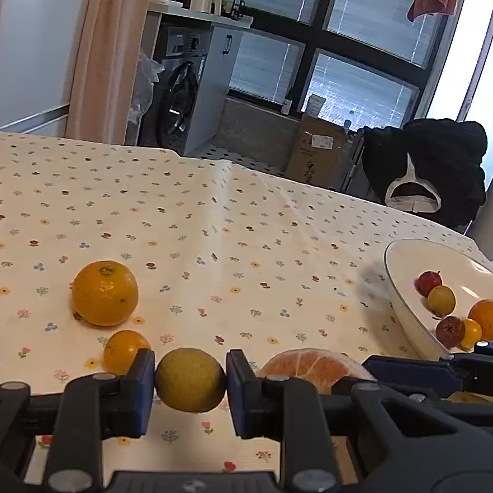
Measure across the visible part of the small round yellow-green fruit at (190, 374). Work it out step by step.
Real span ≈ 2.2 cm
Endpoints: (188, 412), (192, 348)
Apparent span = √((192 − 188)² + (412 − 348)²) = 64 px
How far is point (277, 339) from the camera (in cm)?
26.8
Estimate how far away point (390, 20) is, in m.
2.151
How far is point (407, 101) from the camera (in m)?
2.387
